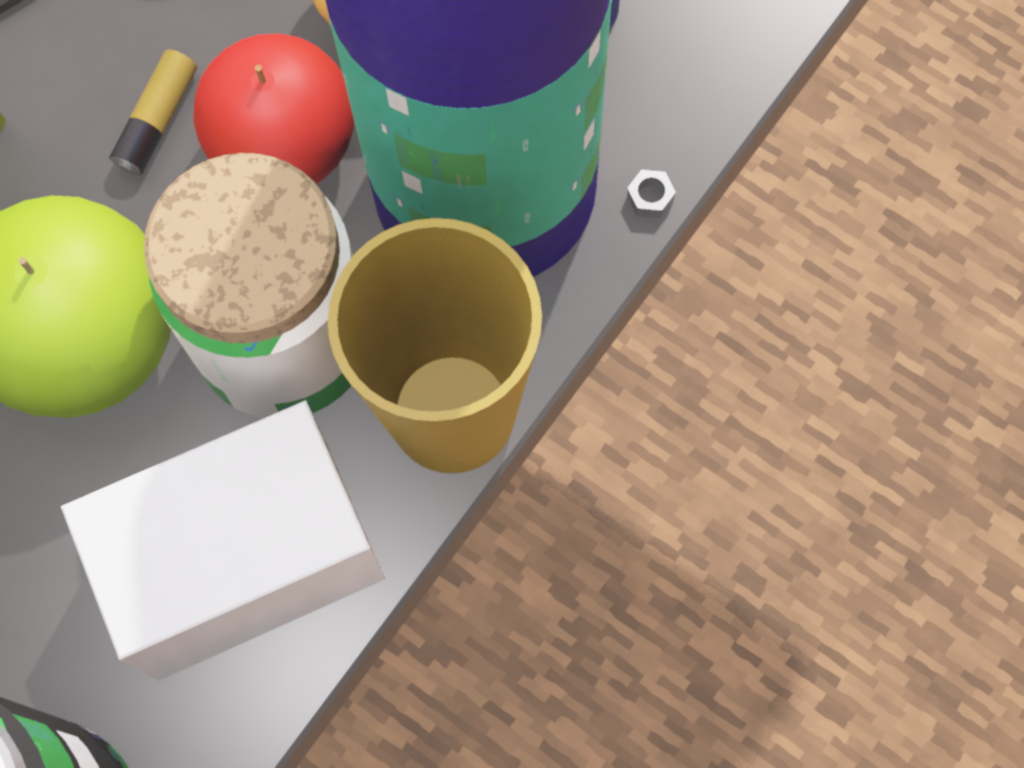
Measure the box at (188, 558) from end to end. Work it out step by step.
Actual span ≈ 9.0 cm
Edge pixels: (96, 599), (346, 490)
Apparent span = √((346 − 96)² + (599 − 490)²) = 273 px
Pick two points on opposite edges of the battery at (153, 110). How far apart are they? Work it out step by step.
Actual span ≈ 5.2 cm
Edge pixels: (123, 169), (183, 54)
Apparent span = √((183 − 123)² + (169 − 54)²) = 130 px
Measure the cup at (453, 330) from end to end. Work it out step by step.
Actual span ≈ 6.7 cm
Edge pixels: (364, 401), (529, 272)
Apparent span = √((529 − 364)² + (401 − 272)²) = 209 px
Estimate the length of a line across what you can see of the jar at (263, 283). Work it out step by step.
Actual span ≈ 6.0 cm
Edge pixels: (153, 295), (338, 276)
Apparent span = √((338 − 153)² + (295 − 276)²) = 186 px
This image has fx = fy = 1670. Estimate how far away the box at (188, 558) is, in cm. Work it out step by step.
Distance from the camera = focal length × actual span ÷ apparent span = 1670 × 9.0 ÷ 273 = 55.1 cm
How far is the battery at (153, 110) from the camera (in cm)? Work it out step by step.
Distance from the camera = focal length × actual span ÷ apparent span = 1670 × 5.2 ÷ 130 = 66.8 cm
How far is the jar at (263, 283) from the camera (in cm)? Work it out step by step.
Distance from the camera = focal length × actual span ÷ apparent span = 1670 × 6.0 ÷ 186 = 53.9 cm
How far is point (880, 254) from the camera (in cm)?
148.7
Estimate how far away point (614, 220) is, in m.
0.653
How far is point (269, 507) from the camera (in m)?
0.560
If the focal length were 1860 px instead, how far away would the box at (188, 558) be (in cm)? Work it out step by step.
Distance from the camera = focal length × actual span ÷ apparent span = 1860 × 9.0 ÷ 273 = 61.3 cm
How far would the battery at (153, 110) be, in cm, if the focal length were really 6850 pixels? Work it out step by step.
Distance from the camera = focal length × actual span ÷ apparent span = 6850 × 5.2 ÷ 130 = 274.0 cm
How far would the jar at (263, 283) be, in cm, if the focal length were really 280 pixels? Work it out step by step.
Distance from the camera = focal length × actual span ÷ apparent span = 280 × 6.0 ÷ 186 = 9.0 cm
